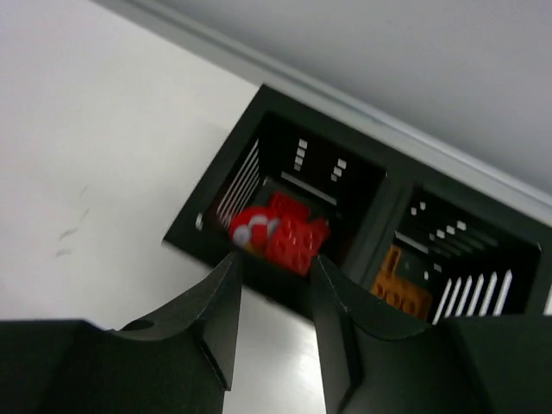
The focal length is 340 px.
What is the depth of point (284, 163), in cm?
24.9
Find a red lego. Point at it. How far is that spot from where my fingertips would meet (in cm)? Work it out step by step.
Where the fingertips would meet: pixel (275, 260), depth ~ 14.9 cm
Red lego: pixel (282, 203), depth ~ 26.9 cm
Forward = object depth - fingertip depth = 26.9 - 14.9 = 12.0 cm
Right of the fingertips ~ 0.3 cm
Down from the fingertips ~ -2.8 cm
Total distance = sqrt(forward**2 + right**2 + down**2) = sqrt(12.0**2 + 0.3**2 + (-2.8)**2) = 12.3 cm
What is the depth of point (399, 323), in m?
0.073
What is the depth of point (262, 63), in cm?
38.1
